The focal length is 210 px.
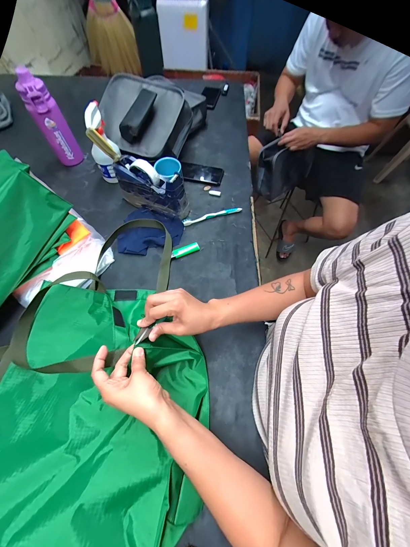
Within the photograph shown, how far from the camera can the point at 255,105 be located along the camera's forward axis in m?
1.26

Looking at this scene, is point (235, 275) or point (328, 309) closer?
point (328, 309)

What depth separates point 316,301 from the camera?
0.24m

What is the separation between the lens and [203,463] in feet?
0.86

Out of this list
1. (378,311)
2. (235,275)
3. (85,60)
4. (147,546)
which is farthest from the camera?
(85,60)

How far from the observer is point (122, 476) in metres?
0.30

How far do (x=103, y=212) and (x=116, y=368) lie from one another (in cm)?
48.0

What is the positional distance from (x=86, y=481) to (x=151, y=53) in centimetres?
121.4

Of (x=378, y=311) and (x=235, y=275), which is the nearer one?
(x=378, y=311)

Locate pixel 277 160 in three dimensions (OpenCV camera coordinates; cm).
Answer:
(30.7, -48.0, 89.7)

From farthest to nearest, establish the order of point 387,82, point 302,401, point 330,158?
1. point 330,158
2. point 387,82
3. point 302,401

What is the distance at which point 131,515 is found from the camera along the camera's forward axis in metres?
0.28

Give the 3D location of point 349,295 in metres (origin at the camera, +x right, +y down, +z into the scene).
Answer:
(0.148, 0.023, 0.217)

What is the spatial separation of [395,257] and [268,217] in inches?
63.93

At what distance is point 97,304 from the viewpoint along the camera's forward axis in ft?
1.49

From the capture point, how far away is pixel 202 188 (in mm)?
676

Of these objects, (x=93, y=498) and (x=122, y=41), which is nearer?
(x=93, y=498)

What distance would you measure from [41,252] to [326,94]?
1.20 m

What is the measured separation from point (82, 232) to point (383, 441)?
62.1 cm

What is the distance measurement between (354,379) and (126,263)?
1.640 ft

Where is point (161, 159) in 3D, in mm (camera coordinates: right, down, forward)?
(-123, -323, 600)

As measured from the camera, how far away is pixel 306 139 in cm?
82.0

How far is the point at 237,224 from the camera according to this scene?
1.958 ft
